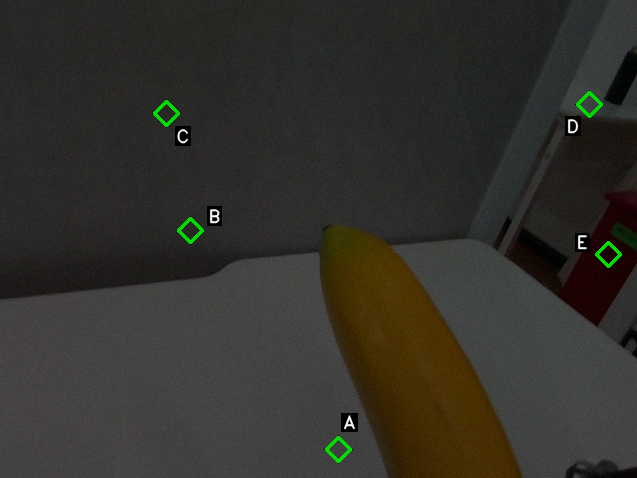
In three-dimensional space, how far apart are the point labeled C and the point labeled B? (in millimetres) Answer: 130 millimeters
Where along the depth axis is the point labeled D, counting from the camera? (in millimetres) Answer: 1545 millimeters
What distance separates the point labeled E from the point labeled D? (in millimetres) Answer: 383 millimeters
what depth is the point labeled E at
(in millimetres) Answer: 1494 millimeters
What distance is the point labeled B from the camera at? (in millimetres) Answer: 610 millimeters
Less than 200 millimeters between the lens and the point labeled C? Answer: no
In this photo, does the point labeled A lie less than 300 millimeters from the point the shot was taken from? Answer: no
